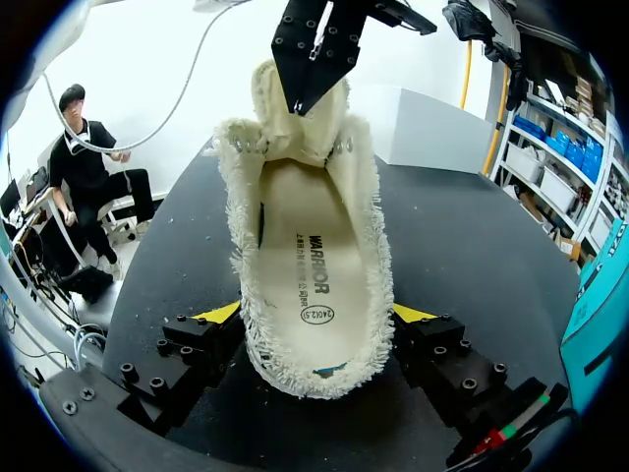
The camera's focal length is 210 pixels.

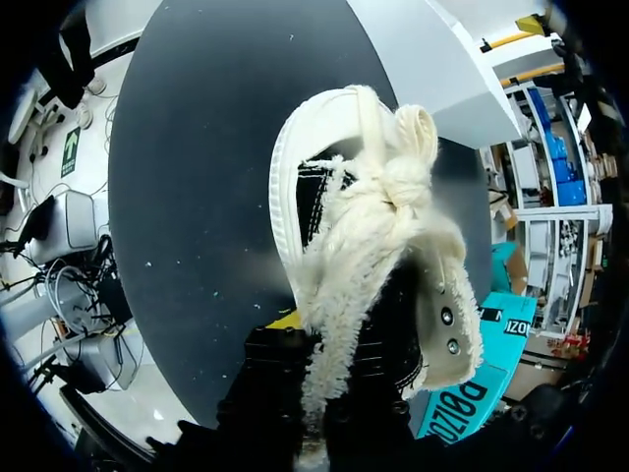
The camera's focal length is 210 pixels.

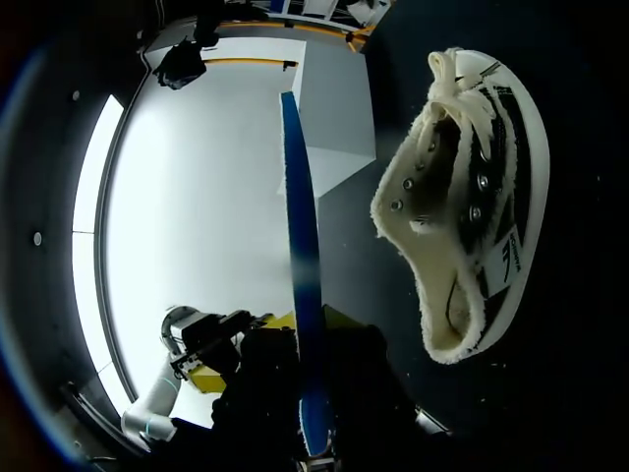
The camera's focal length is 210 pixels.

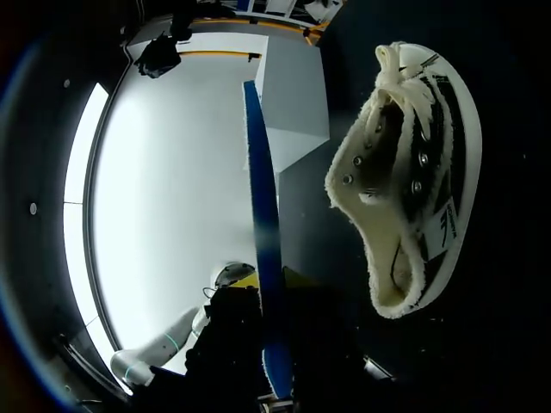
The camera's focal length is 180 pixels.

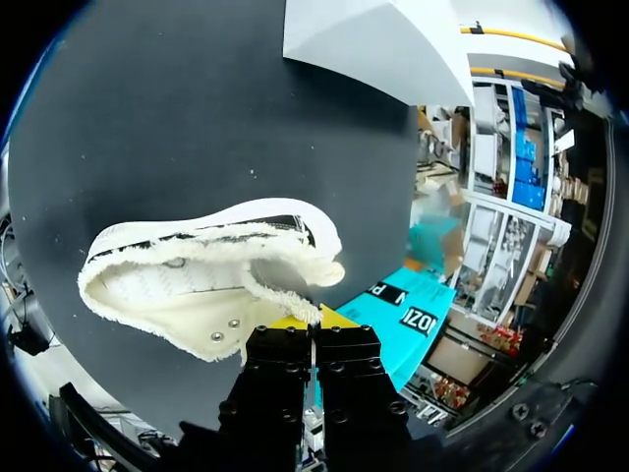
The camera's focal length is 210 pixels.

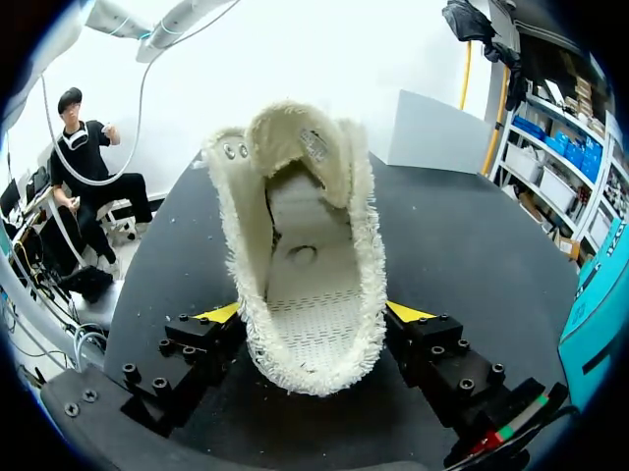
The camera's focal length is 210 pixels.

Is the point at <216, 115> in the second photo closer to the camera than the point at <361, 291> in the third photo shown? Yes.
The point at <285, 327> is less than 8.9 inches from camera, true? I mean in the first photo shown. Yes.
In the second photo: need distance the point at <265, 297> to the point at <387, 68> 14.0 inches.
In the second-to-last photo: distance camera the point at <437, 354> 110.2 inches.
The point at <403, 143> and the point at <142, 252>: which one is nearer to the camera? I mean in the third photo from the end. The point at <403, 143>.
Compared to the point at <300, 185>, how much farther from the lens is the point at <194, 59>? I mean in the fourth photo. 36.1 inches.
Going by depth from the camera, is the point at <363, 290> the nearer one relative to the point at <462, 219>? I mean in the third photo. No.
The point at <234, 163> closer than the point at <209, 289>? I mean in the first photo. Yes.
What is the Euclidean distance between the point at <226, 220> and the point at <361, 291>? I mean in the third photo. 52.3 inches.
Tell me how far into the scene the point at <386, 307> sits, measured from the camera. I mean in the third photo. 11.1 inches.
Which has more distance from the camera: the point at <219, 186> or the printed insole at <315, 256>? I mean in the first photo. The point at <219, 186>.
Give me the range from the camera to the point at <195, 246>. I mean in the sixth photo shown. 6.5 inches.
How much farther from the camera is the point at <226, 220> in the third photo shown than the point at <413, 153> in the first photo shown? 44.2 inches.
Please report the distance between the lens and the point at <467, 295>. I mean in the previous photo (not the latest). 68.9 inches.
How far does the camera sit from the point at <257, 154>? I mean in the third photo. 59.1 inches.
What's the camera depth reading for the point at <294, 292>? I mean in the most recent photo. 5.0 inches.
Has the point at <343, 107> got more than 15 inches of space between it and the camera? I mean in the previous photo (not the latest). No.
